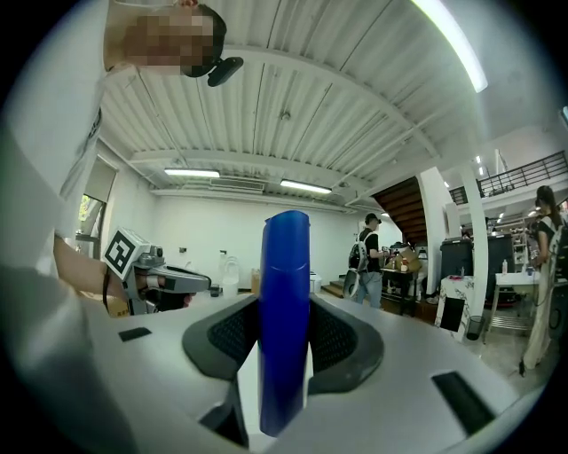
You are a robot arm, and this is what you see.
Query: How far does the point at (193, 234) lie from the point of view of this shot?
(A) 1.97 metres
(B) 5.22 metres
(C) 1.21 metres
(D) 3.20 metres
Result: (D)
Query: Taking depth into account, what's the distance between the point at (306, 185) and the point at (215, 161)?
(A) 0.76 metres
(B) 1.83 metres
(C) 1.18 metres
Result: (B)
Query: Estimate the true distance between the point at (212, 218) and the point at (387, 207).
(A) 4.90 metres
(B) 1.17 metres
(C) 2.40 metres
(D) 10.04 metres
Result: (A)
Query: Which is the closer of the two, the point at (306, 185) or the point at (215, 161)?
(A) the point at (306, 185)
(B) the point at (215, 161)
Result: (B)
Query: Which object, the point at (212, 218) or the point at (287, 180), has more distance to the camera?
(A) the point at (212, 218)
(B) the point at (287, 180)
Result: (A)
